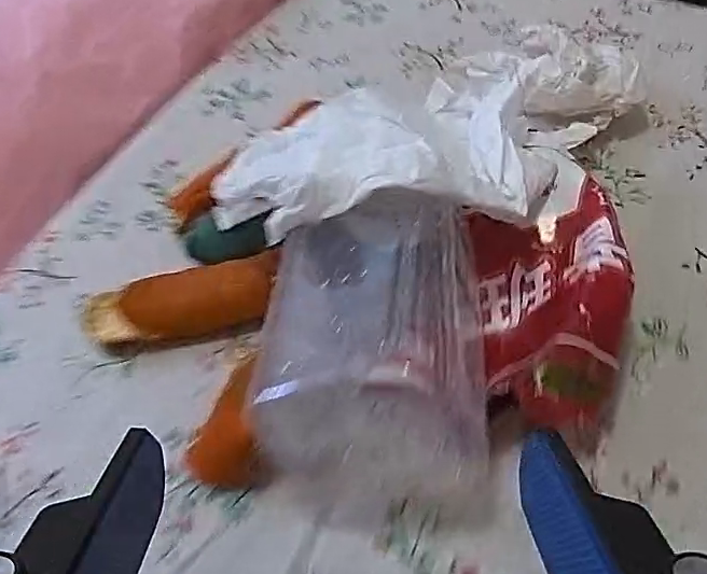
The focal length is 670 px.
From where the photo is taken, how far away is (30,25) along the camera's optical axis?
0.371m

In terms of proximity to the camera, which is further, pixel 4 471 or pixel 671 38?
pixel 671 38

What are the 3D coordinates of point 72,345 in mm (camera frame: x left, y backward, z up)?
(116, -259, -25)

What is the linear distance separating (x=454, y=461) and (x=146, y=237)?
18.2 cm

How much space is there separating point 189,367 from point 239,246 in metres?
0.052

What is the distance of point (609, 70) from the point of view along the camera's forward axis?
297 millimetres

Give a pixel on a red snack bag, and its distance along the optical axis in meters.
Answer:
(557, 303), 0.210 meters

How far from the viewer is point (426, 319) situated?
0.564ft

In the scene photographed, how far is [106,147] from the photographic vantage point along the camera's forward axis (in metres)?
0.344

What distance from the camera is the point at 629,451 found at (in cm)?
20.2

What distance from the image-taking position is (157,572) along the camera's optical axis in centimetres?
19.3

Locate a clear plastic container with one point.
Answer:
(374, 346)

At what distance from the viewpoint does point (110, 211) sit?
0.310m

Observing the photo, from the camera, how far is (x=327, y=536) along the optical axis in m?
0.198

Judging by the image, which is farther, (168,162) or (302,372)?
(168,162)

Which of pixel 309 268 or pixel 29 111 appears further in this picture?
pixel 29 111

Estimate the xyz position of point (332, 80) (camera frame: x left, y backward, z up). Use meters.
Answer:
(0.012, -0.362, 0.116)

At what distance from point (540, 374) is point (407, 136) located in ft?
0.289

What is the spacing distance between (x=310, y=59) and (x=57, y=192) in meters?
0.166
